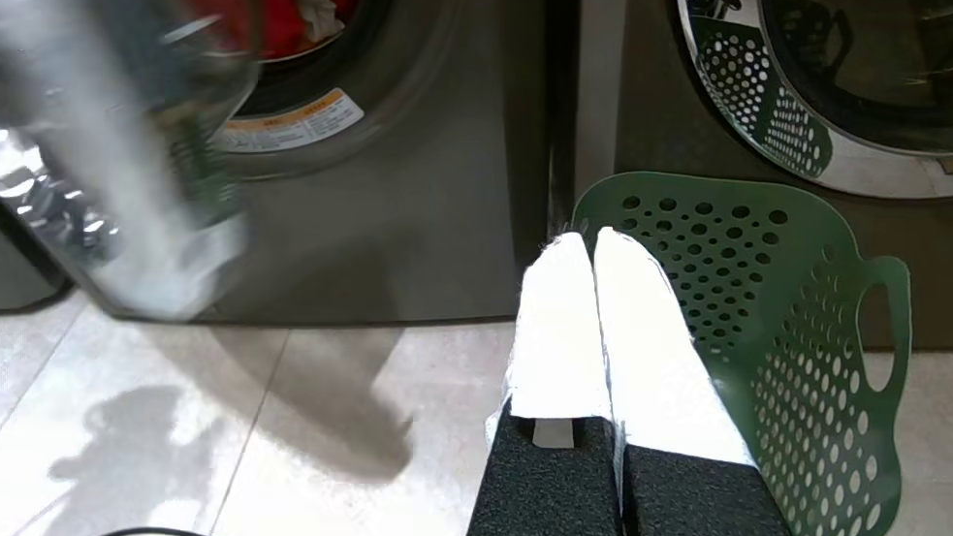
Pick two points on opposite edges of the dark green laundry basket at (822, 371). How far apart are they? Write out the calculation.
Physical size ≈ 34.6 cm
Edges: (695, 177), (900, 488)
Size in the image = √((900 - 695)² + (488 - 177)²) = 372 px
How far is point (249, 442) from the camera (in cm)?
81.2
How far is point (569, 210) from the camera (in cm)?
76.6
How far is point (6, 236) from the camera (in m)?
0.86
